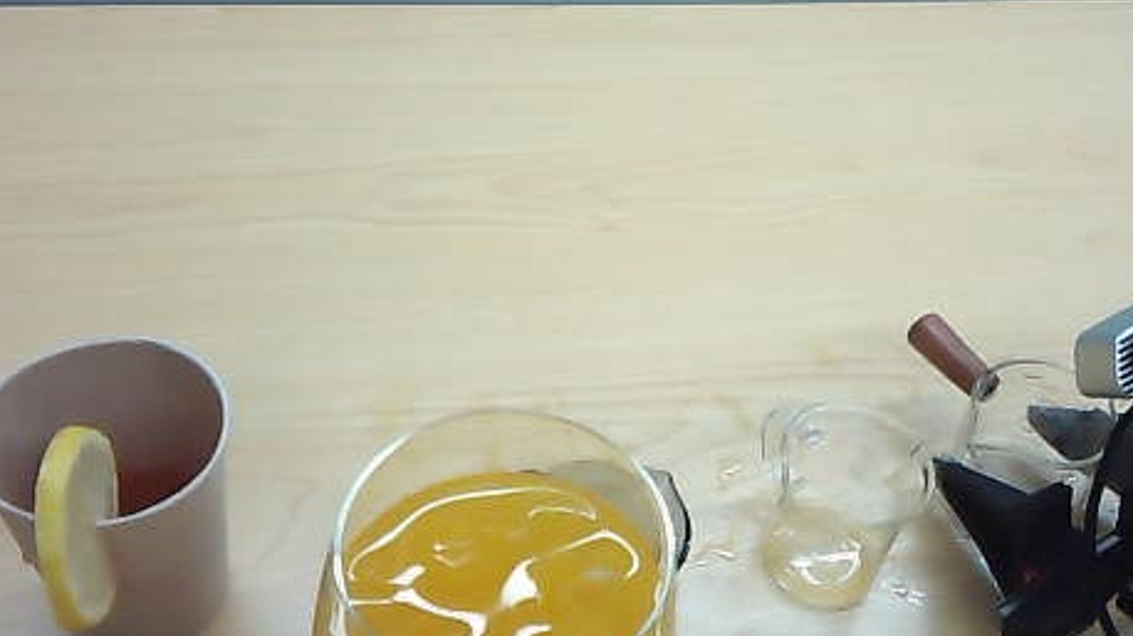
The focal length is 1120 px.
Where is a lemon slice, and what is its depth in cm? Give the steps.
Position in the image: (75, 486)
Endpoints: (75, 426), (75, 629)
Size in pixels = 629 - 426 = 203 px
Actual size ≈ 5.5 cm
Depth = focal length × actual size / size in pixels = 1120 × 5.5 / 203 = 30.3 cm
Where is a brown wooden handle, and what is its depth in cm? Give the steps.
Position in the image: (933, 337)
Endpoints: (915, 321), (977, 382)
Size in pixels = √((977 - 915)² + (382 - 321)²) = 87 px
Actual size ≈ 3.9 cm
Depth = focal length × actual size / size in pixels = 1120 × 3.9 / 87 = 50.2 cm
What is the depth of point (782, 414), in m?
0.517
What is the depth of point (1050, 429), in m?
0.461
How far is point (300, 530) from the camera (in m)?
0.434
